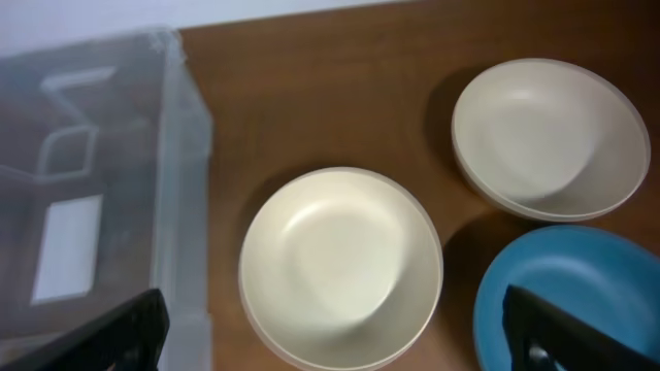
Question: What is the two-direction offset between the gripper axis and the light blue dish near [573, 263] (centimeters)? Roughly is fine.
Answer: 26 cm to the right, 15 cm down.

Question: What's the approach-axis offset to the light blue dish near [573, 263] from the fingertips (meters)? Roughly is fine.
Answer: 0.21 m.

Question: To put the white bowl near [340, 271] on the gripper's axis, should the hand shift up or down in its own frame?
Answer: Down.

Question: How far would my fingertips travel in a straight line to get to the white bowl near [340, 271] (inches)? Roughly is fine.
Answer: 11 in.

